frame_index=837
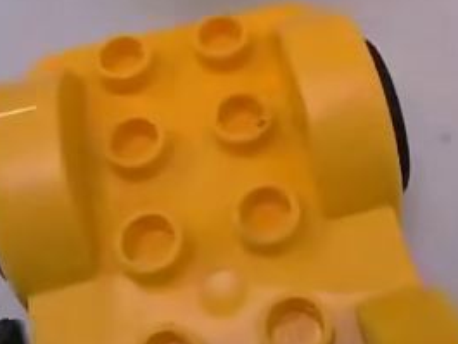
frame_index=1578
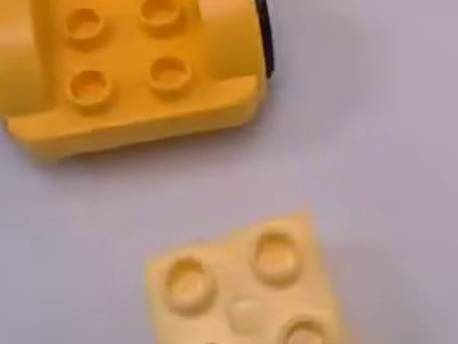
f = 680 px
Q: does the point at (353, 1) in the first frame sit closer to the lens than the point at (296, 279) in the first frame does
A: No
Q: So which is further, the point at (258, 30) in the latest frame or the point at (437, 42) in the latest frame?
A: The point at (437, 42) in the latest frame
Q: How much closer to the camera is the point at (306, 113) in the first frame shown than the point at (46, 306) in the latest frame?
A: 5.0 centimeters
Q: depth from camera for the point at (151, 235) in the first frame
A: 9.6 centimeters
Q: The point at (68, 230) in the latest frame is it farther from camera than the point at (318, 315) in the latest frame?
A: Yes
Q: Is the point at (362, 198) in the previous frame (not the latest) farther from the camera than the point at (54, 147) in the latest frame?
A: No
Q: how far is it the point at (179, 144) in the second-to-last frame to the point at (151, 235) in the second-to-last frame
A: 1.5 centimeters
